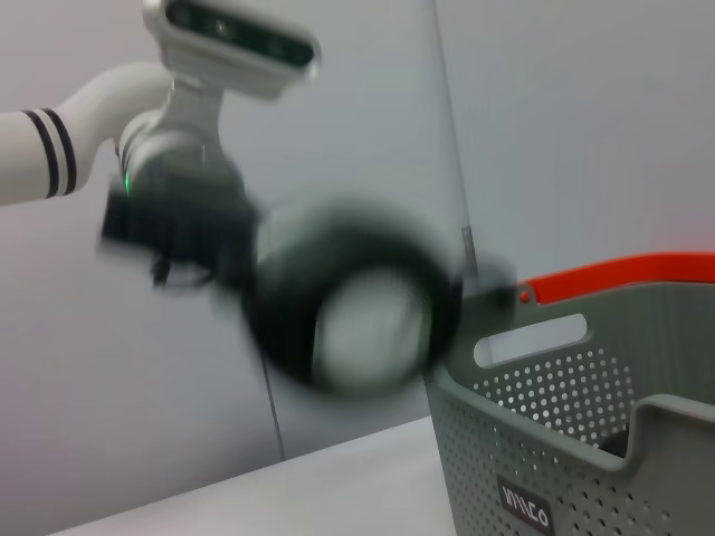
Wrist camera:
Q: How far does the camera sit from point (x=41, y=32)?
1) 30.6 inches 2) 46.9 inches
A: 1
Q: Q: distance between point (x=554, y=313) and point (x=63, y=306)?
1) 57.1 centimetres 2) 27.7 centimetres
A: 1
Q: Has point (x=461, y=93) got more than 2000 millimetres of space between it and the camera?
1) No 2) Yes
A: 1
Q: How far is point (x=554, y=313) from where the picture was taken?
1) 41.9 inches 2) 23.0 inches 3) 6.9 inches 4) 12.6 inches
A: 2
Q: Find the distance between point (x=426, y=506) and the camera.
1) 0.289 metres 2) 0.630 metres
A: 2
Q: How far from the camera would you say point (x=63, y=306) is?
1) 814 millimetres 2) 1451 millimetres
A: 1
